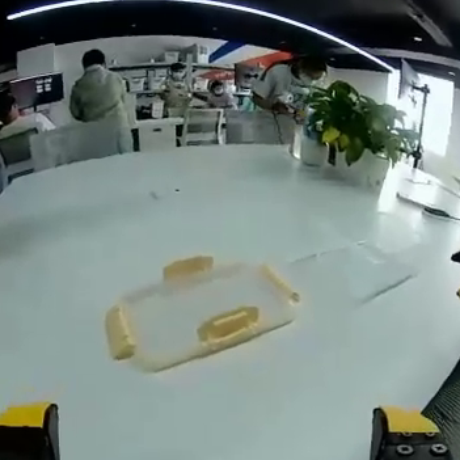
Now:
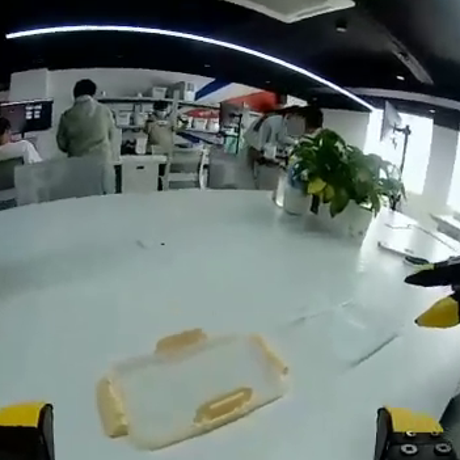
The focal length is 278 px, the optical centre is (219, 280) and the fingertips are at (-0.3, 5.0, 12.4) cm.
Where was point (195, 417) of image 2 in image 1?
[200, 334]
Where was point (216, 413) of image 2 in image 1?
[222, 331]
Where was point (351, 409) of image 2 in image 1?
[363, 345]
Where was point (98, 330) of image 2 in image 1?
[111, 267]
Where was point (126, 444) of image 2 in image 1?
[131, 366]
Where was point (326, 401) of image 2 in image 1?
[337, 331]
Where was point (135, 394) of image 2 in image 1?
[142, 321]
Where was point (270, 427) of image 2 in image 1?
[277, 351]
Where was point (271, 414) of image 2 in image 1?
[280, 339]
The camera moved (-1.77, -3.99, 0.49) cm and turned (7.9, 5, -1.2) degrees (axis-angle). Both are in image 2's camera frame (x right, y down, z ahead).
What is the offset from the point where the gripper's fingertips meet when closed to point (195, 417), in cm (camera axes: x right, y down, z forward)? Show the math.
Match in image 1: (200, 334)
Lens distortion: too large to triangulate
Depth ≈ 22.1 cm
Right of the camera ≈ -2.1 cm
Down from the camera ≈ 12.0 cm
Offset = (right, down, depth) − fingertips = (-2.1, 12.0, 22.1) − (-0.3, 5.0, 12.4) = (-1.8, 7.0, 9.7) cm
Would the fingertips close on that exact spot? no
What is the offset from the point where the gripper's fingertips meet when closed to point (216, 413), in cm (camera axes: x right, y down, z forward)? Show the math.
Match in image 1: (222, 331)
Lens distortion: too large to triangulate
Depth ≈ 22.7 cm
Right of the camera ≈ -0.2 cm
Down from the camera ≈ 11.8 cm
Offset = (right, down, depth) − fingertips = (-0.2, 11.8, 22.7) − (-0.3, 5.0, 12.4) = (0.1, 6.8, 10.3) cm
Would the fingertips close on that exact spot? no
